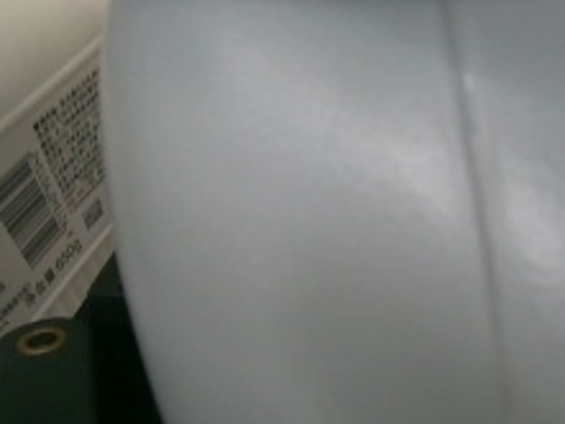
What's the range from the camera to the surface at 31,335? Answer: I'd say 7.9 centimeters.
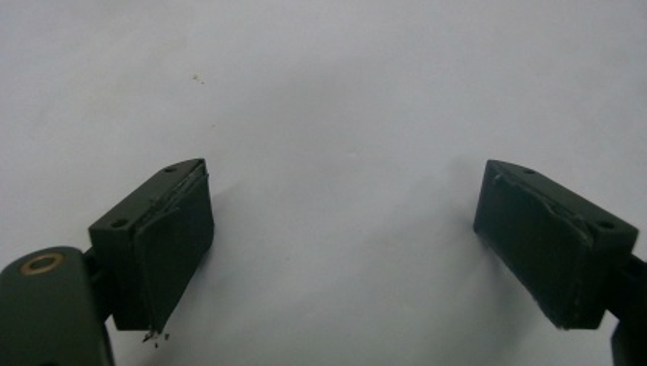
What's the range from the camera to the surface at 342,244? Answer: I'd say 10.3 centimeters.
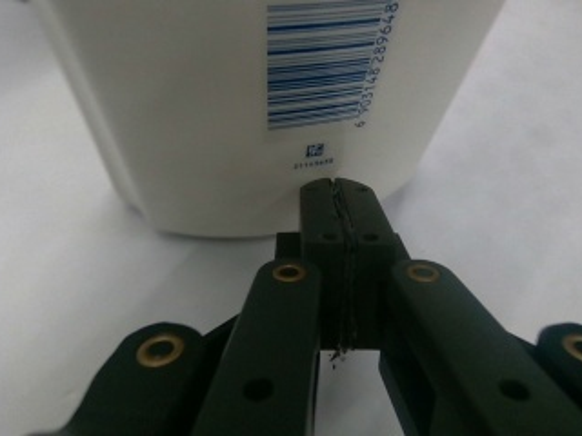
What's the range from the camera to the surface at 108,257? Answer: I'd say 12.4 centimeters.
